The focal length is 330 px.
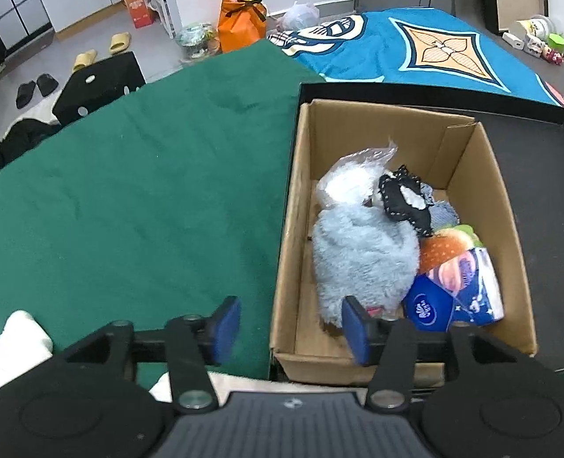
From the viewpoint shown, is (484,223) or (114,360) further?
(484,223)

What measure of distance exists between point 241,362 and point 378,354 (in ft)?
0.614

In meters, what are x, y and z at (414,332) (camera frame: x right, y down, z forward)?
(0.040, 0.031, 0.089)

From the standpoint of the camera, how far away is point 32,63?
5.330ft

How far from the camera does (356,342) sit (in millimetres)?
105

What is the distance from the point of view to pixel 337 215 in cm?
22.2

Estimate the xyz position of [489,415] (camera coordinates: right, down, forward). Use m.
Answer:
(0.040, 0.036, 0.046)

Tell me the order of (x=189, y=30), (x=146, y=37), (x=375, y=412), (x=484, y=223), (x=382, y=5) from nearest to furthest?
(x=375, y=412), (x=484, y=223), (x=189, y=30), (x=382, y=5), (x=146, y=37)

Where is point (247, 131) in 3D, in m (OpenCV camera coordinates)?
(-0.043, -0.118, 0.386)

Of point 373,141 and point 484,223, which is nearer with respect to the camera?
point 484,223

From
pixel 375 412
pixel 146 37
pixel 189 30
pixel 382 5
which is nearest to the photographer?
pixel 375 412

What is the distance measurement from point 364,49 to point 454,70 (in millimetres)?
148

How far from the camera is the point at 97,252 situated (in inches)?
12.60

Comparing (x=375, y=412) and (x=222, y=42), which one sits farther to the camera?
(x=222, y=42)

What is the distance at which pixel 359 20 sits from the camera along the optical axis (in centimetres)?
50.1

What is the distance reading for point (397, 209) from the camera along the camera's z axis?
224 millimetres

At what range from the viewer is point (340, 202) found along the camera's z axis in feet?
0.769

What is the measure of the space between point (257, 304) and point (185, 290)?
70mm

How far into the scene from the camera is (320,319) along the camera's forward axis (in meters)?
0.249

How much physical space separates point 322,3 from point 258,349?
165.9 cm

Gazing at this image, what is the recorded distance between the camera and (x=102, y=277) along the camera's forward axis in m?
0.304

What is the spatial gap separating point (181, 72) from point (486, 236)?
48.1 cm

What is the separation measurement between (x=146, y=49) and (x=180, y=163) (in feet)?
4.694
